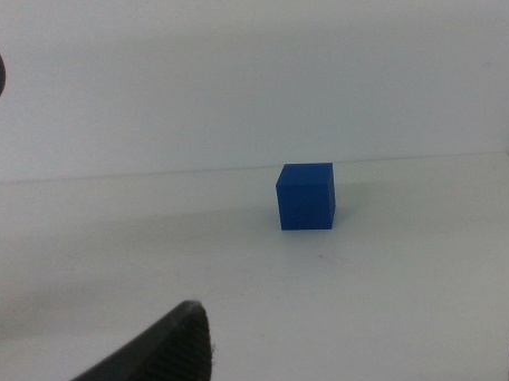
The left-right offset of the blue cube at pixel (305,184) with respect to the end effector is 3.5 centimeters to the left.
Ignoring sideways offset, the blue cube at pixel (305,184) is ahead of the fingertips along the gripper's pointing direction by 34.4 centimeters.
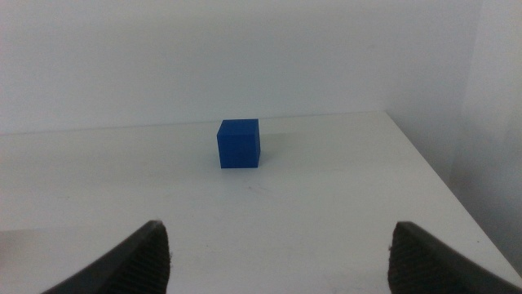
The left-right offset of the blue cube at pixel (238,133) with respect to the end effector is 3.5 centimeters to the left.
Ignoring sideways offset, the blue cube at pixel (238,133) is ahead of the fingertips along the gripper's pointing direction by 34.8 centimeters.
